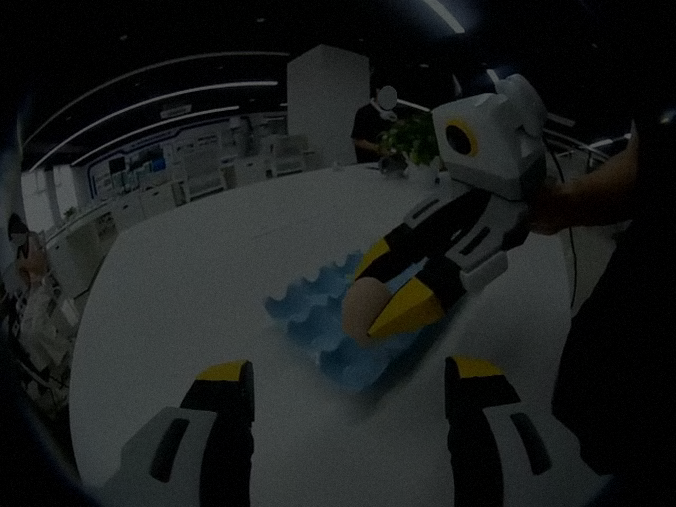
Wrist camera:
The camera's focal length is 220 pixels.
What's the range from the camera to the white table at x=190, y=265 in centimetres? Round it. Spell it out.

thirty-six centimetres

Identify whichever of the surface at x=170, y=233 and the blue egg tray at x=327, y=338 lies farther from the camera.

the surface at x=170, y=233

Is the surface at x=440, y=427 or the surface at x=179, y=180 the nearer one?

the surface at x=440, y=427

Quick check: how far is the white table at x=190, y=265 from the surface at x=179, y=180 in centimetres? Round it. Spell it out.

two hundred thirty centimetres

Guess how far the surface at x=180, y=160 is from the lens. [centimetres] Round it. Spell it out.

one hundred seventy-four centimetres

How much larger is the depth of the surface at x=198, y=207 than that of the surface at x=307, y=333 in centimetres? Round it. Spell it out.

fifty-one centimetres

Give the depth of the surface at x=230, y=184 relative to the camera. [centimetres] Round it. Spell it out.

two hundred thirty-seven centimetres

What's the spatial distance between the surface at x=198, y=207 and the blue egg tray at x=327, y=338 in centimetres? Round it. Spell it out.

eighty centimetres

